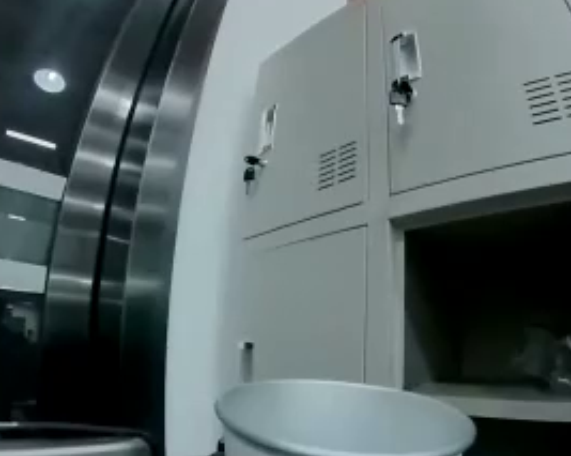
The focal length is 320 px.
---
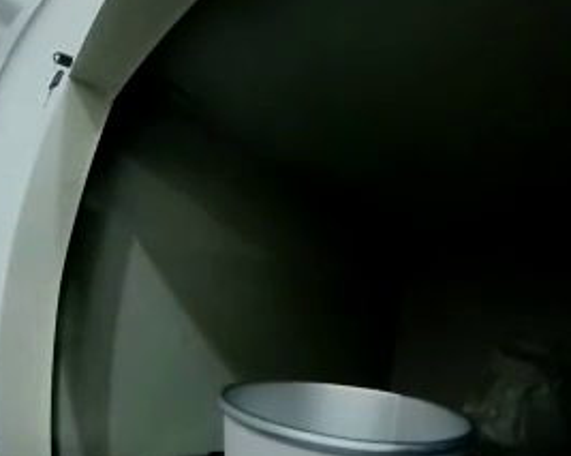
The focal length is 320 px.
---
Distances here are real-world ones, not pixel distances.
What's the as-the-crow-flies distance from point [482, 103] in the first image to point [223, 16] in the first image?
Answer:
68 cm
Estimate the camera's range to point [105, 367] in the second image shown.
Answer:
16 cm
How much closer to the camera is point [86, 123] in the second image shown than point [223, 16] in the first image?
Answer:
61 cm
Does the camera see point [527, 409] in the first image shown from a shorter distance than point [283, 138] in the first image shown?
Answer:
yes
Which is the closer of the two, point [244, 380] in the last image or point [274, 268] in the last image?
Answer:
point [244, 380] in the last image
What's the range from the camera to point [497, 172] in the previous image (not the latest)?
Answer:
30 cm
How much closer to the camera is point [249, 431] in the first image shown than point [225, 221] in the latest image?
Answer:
17 cm
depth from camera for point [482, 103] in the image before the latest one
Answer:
33 cm
